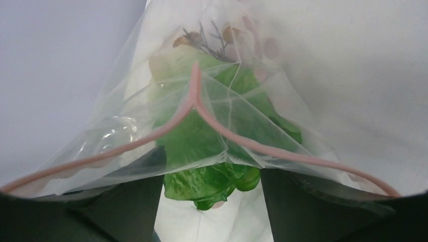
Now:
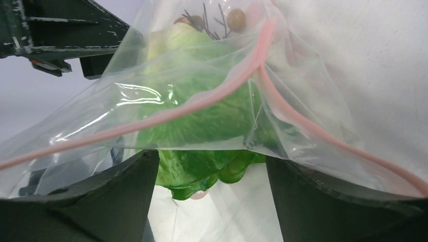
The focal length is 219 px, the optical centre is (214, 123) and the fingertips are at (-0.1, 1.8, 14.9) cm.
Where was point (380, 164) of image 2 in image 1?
[347, 170]
